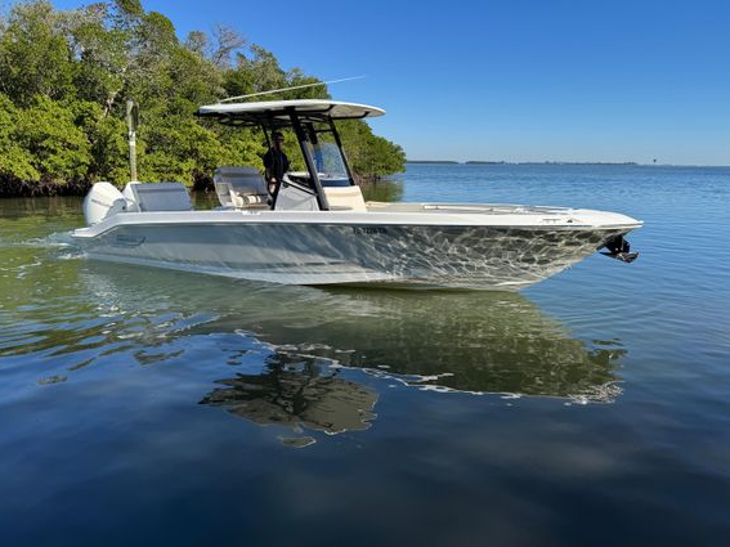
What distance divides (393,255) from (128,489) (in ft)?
16.9

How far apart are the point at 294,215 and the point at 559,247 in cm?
370

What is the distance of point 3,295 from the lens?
25.8 feet

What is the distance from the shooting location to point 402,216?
7.51 metres

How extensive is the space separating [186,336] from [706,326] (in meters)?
6.50

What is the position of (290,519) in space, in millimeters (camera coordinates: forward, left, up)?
(3053, 413, -1360)

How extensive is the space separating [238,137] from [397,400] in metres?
36.6

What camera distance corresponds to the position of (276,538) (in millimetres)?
2887

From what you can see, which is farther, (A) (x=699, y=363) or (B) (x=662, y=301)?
(B) (x=662, y=301)

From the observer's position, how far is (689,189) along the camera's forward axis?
4908cm

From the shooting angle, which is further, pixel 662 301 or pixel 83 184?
pixel 83 184

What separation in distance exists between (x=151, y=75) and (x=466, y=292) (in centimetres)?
3176

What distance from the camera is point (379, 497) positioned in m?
3.27

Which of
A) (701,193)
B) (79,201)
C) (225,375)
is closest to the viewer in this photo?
(225,375)

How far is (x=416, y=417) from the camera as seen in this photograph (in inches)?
172

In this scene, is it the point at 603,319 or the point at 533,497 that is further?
the point at 603,319

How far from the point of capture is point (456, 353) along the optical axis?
5965mm

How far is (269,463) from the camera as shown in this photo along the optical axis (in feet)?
11.9

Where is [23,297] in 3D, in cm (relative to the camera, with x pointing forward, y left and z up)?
(777, 482, -35)

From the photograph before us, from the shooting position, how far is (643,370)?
555 cm

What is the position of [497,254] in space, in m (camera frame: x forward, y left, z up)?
(7.60, -1.82, 0.27)

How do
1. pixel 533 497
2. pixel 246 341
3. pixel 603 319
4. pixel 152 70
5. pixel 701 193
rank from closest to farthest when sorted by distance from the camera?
pixel 533 497, pixel 246 341, pixel 603 319, pixel 152 70, pixel 701 193

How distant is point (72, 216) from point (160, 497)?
59.8 feet
